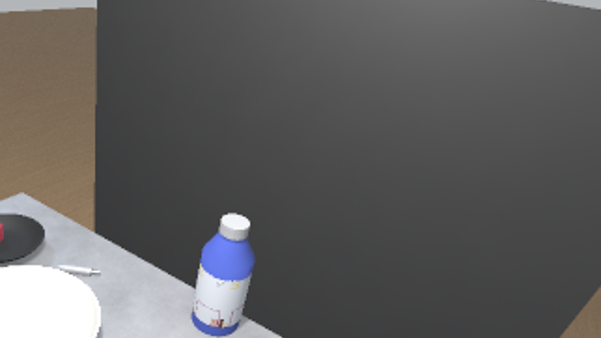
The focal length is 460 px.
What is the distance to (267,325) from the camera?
752mm

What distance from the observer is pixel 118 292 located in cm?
50.9

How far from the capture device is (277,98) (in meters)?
0.627

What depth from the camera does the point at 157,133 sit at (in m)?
0.721

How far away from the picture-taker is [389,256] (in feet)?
2.082

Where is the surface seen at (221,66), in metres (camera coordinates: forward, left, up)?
(0.644, 0.114, 0.140)

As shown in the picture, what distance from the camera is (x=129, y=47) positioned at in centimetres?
69.2

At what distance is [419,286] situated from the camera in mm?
631

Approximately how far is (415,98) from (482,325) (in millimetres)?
294

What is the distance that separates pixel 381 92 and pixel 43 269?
436 mm

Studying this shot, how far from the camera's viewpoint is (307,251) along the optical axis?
0.680 meters

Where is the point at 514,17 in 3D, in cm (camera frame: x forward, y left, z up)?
(51.5, -19.2, 13.9)
